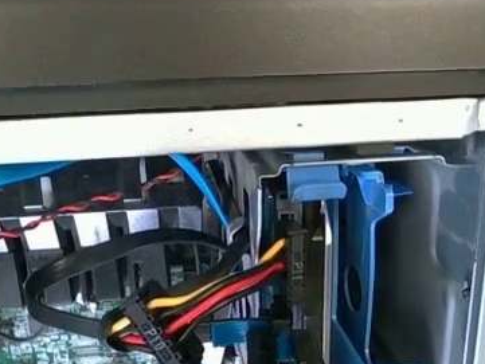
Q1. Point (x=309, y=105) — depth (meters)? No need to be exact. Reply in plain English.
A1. The distance between the lens and point (x=309, y=105) is 0.14 meters.

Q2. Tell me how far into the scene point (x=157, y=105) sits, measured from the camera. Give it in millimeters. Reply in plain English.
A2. Seen from the camera, point (x=157, y=105) lies at a depth of 134 millimeters.

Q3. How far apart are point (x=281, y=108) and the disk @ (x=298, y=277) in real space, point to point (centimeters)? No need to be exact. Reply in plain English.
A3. The estimated distance from the disk @ (x=298, y=277) to point (x=281, y=108) is 6 centimeters.

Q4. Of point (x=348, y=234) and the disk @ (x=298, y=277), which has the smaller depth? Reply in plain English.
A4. For point (x=348, y=234) versus the disk @ (x=298, y=277), closer to the camera is the disk @ (x=298, y=277).

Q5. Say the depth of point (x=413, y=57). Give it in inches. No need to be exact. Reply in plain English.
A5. The depth of point (x=413, y=57) is 6 inches.

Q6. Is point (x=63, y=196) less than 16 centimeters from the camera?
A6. No

